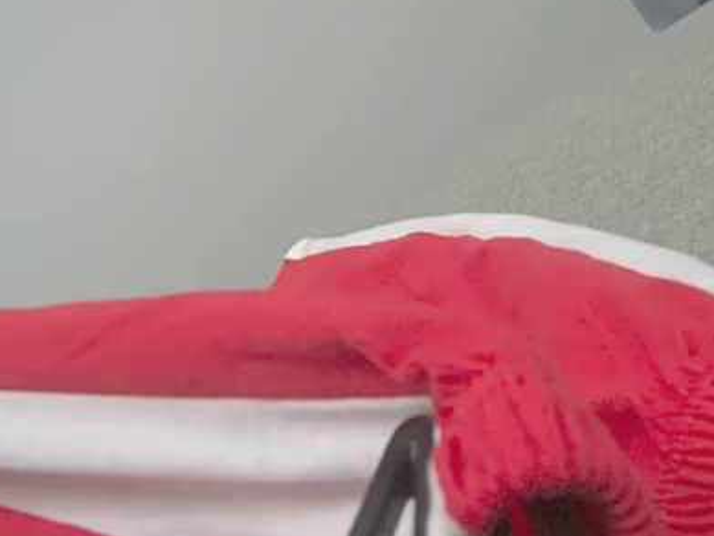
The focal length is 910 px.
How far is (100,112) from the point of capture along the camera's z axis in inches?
28.64

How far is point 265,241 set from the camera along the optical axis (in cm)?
77.5

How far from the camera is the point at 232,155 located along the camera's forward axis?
0.732 m

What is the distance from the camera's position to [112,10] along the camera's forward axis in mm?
676

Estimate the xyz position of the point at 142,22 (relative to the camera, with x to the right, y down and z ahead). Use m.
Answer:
(-0.150, -0.171, 0.678)

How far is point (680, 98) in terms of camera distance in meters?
0.286

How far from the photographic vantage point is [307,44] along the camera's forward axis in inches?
26.30

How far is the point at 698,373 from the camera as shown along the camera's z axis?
0.447 ft

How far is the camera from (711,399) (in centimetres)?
13.3

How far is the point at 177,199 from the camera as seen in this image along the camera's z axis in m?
0.764
